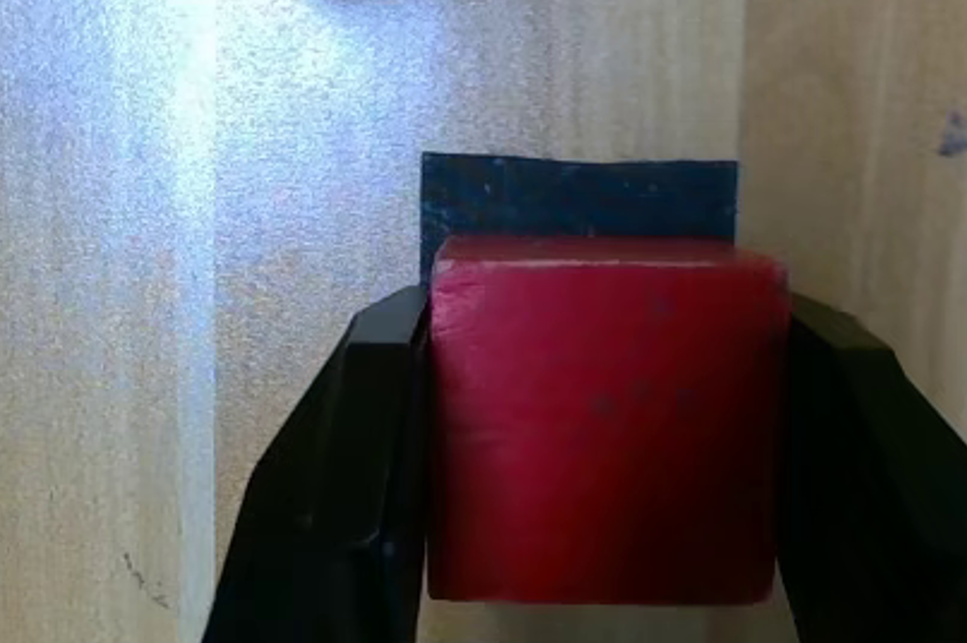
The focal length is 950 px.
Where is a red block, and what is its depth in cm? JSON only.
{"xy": [605, 368], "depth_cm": 11.0}
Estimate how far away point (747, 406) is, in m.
0.111
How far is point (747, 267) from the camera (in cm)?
10.9
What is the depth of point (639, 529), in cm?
11.2
